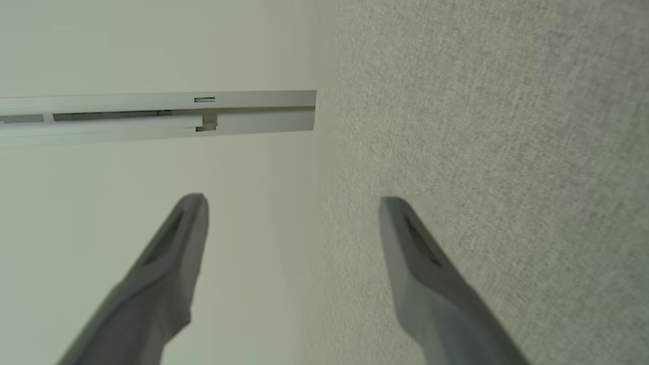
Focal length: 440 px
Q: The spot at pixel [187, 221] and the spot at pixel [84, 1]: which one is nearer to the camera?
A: The spot at pixel [187, 221].
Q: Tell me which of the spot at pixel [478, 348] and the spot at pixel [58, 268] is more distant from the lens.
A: The spot at pixel [58, 268].
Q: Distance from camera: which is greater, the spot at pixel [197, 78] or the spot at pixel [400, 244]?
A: The spot at pixel [197, 78].
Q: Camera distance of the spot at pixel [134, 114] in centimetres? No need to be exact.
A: 73cm.
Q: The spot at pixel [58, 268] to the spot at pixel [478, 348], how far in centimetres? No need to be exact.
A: 95cm.
